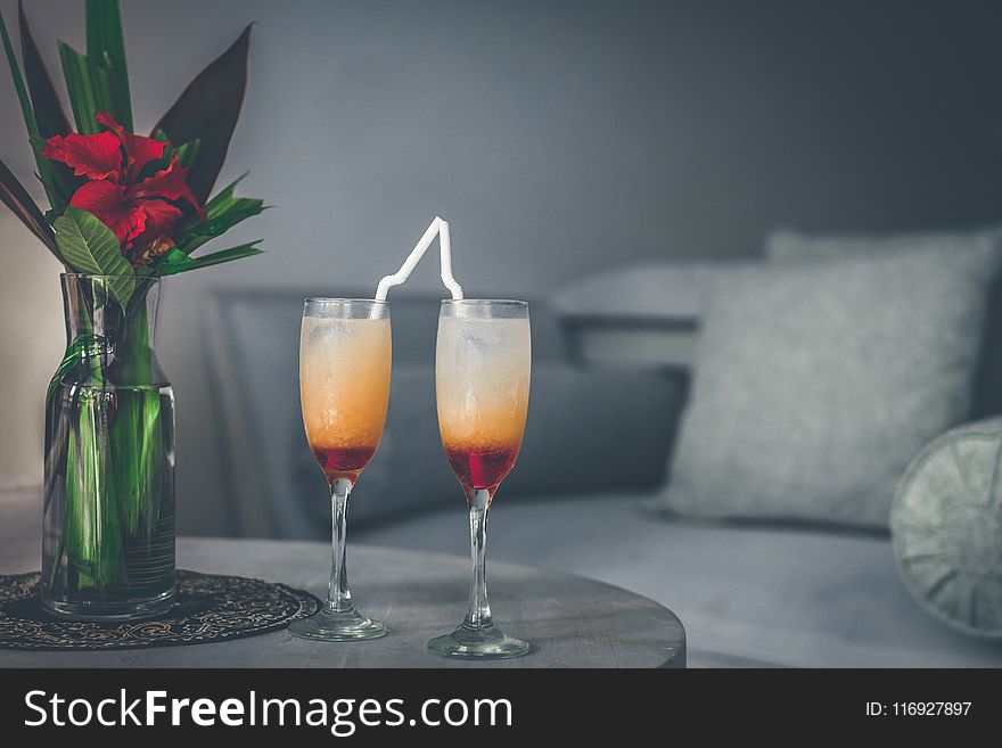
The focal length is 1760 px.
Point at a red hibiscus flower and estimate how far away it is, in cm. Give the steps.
Location: (125, 185)
Edges: (70, 133), (173, 229)
Apparent span = sqrt((173 - 70)**2 + (229 - 133)**2) = 141 px
Actual span ~ 8.1 cm
Depth = focal length * actual span / apparent span = 1760 * 8.1 / 141 = 101.1 cm
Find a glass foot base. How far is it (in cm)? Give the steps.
Location: (478, 643)
Edges: (428, 643), (528, 644)
Apparent span = sqrt((528 - 428)**2 + (644 - 643)**2) = 100 px
Actual span ~ 5.7 cm
Depth = focal length * actual span / apparent span = 1760 * 5.7 / 100 = 100.3 cm
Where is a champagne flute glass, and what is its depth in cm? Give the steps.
Location: (483, 440)
Edges: (476, 658), (483, 299)
Apparent span = sqrt((483 - 476)**2 + (658 - 299)**2) = 359 px
Actual span ~ 20.9 cm
Depth = focal length * actual span / apparent span = 1760 * 20.9 / 359 = 102.5 cm
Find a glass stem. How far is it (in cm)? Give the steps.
Location: (478, 561)
Edges: (478, 490), (478, 627)
Apparent span = 627 - 490 = 137 px
Actual span ~ 7.9 cm
Depth = focal length * actual span / apparent span = 1760 * 7.9 / 137 = 101.5 cm
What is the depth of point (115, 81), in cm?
108.9
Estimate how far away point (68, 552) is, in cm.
103.1
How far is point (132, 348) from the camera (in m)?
1.040
